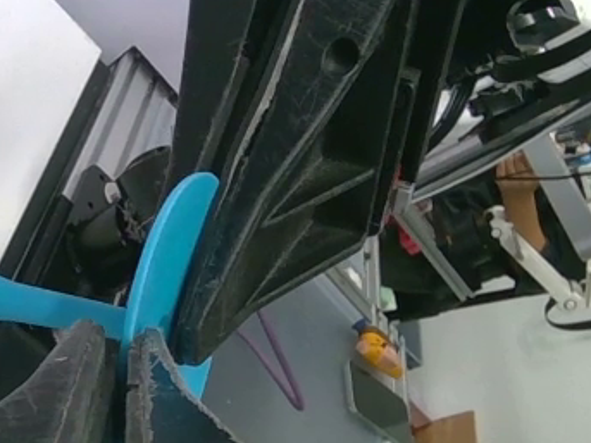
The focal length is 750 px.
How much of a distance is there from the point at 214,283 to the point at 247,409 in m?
0.570

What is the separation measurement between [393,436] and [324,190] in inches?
31.91

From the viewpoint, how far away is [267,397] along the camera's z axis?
76.0 centimetres

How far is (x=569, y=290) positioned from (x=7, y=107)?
130.8 centimetres

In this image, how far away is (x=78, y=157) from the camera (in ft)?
2.144

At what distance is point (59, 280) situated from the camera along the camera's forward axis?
1.827 feet

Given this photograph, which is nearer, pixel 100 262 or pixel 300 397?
pixel 100 262

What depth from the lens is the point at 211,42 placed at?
193 millimetres

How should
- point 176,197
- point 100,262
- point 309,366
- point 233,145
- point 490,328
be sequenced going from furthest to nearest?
1. point 490,328
2. point 309,366
3. point 100,262
4. point 233,145
5. point 176,197

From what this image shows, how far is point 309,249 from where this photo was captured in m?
0.223

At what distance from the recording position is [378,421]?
942 mm

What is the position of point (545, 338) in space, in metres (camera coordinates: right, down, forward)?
(0.883, 0.428, 2.915)

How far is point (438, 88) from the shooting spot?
22.3 centimetres

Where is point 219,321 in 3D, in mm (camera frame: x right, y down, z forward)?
(-19, 24, 180)

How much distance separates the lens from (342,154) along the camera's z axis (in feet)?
0.712

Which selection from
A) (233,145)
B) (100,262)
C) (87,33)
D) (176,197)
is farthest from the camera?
(87,33)

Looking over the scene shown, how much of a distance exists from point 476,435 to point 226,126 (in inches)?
110.43

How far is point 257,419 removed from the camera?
0.727 m

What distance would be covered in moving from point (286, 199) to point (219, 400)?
0.523 metres

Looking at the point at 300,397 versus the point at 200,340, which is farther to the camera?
the point at 300,397

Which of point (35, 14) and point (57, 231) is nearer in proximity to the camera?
point (57, 231)

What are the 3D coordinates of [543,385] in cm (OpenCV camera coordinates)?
(84.3, 57.4, 279.3)

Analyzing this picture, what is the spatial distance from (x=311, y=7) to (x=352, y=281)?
922 millimetres
